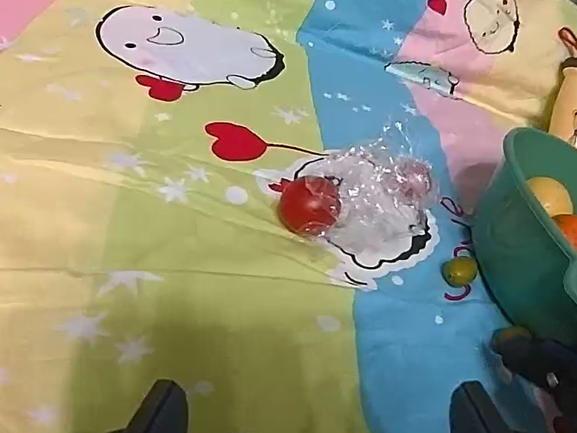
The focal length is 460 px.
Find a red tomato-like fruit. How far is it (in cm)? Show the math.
Location: (310, 204)
Opposite edges: (277, 212), (340, 201)
Span in pixels = √((340 - 277)² + (212 - 201)²) = 64 px
Real span ≈ 3.5 cm
Depth = focal length × real span / span in pixels = 460 × 3.5 / 64 = 25.2 cm
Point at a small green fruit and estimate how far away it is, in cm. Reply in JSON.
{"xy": [458, 272], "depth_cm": 27.3}
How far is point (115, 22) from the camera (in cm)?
32.4
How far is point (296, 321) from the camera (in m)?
0.21
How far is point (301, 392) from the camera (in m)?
0.19
